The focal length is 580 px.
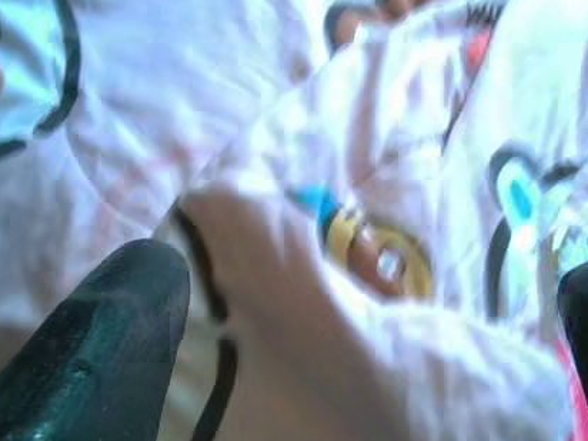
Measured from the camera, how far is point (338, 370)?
10.15 inches

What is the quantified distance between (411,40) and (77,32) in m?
0.23

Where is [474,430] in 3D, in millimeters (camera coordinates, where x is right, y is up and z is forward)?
(82, -96, 248)

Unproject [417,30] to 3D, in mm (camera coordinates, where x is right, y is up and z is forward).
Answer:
(87, 131, 398)

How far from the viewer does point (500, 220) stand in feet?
1.11

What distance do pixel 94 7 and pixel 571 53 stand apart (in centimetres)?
33.6

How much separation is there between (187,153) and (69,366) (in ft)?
1.02

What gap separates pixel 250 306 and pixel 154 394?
19.6cm

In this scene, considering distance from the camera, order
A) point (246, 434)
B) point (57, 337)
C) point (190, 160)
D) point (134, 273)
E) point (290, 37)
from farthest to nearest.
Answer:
1. point (290, 37)
2. point (190, 160)
3. point (246, 434)
4. point (134, 273)
5. point (57, 337)

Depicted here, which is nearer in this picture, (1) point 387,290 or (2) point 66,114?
(1) point 387,290

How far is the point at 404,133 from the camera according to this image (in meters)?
0.35

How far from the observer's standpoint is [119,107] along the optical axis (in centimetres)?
38.0

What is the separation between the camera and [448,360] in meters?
0.25

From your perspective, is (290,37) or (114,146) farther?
(290,37)

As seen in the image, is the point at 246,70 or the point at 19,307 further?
the point at 246,70

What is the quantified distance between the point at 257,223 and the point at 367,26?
0.768 feet

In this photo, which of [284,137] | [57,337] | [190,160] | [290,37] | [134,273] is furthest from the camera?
[290,37]

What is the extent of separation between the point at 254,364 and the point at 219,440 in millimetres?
46

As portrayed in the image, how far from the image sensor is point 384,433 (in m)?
0.26

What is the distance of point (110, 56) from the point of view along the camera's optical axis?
396 millimetres

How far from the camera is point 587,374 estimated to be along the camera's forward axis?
0.09 meters

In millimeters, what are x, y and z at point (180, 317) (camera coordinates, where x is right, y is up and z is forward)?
(-19, -17, 99)

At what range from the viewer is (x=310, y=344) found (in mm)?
264
